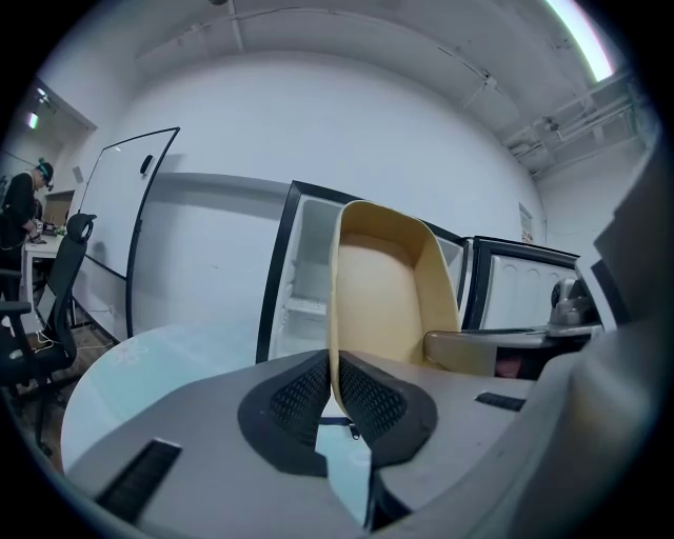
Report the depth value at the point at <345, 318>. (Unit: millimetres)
Approximately 138 millimetres.
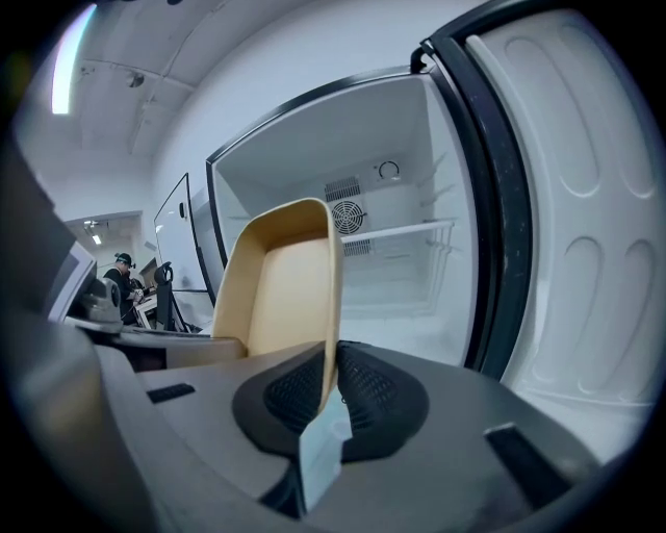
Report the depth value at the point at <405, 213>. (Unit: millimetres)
Approximately 335 millimetres.
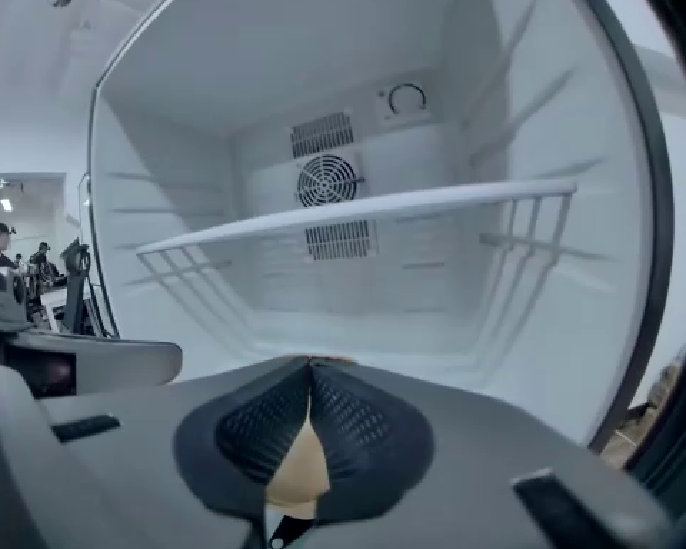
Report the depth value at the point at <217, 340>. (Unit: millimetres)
Approximately 290 millimetres.
